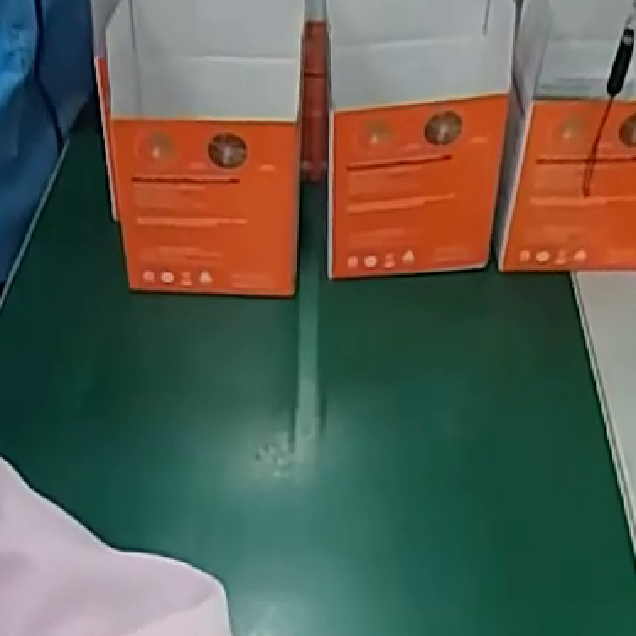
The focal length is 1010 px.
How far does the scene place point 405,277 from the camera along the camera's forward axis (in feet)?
1.795

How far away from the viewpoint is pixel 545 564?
2.179ft

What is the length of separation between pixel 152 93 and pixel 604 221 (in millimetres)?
248

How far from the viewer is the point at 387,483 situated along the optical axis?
680mm

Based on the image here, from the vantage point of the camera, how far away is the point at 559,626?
0.684 metres

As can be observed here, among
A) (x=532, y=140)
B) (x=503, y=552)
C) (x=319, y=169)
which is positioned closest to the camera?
(x=532, y=140)

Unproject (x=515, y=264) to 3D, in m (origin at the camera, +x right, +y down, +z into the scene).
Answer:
(0.105, -0.028, 0.549)

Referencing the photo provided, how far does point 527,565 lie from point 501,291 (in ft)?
0.707

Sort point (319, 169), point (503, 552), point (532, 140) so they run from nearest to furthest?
point (532, 140)
point (319, 169)
point (503, 552)

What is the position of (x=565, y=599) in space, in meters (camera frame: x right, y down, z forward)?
(0.164, 0.187, 0.673)

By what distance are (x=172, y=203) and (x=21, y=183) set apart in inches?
7.28

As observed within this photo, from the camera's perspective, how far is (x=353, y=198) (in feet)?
1.676

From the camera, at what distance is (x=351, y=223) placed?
52.1cm

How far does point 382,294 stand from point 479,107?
0.116m

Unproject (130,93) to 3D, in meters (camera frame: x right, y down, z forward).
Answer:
(-0.105, -0.125, 0.566)

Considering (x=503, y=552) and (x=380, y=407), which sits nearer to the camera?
(x=380, y=407)

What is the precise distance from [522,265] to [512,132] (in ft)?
0.268

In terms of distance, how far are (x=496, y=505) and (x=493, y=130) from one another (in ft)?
0.857

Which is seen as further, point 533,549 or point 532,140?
point 533,549

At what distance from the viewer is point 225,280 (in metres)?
0.521

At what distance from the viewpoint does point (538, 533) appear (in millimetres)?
653

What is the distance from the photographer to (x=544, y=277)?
21.73 inches

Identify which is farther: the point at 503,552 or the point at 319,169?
the point at 503,552
